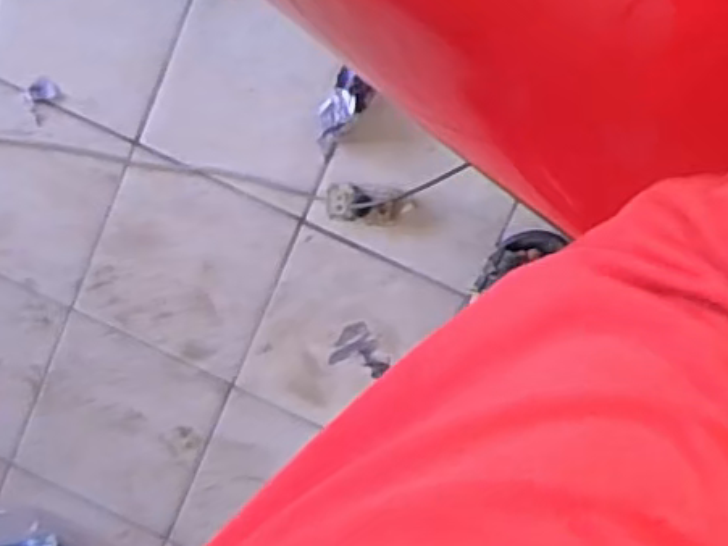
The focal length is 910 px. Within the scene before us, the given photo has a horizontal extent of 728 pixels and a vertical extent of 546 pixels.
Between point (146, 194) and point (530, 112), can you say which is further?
point (146, 194)

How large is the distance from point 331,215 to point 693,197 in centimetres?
112.7

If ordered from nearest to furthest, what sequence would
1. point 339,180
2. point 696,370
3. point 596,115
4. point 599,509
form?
point 599,509 → point 696,370 → point 596,115 → point 339,180

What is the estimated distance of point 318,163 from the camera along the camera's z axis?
4.827ft

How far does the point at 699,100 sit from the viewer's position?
24.66 inches

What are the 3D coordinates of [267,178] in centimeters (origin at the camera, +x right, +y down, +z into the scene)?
(-15.6, -15.3, 147.8)

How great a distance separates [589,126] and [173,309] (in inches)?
39.24

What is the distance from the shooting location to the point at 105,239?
148.7 centimetres

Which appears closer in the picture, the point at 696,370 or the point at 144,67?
the point at 696,370

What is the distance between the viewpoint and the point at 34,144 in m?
1.454

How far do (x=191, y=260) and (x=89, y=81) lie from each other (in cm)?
32.8

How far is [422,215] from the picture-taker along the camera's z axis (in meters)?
1.479

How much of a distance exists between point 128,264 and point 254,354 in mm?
250

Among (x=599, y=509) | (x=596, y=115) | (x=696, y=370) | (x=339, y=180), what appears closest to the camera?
(x=599, y=509)

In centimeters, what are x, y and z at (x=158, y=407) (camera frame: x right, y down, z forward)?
(-33.5, 22.1, 153.1)

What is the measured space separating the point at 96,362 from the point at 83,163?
329 mm

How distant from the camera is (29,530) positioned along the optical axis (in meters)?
1.528

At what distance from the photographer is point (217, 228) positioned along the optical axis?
1481mm

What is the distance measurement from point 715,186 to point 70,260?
1.341 m

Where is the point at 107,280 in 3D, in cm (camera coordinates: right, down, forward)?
(-41.1, 1.1, 149.7)

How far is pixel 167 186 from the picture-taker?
58.02 inches

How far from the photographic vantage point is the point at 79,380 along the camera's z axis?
1546 mm

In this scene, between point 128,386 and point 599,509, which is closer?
point 599,509
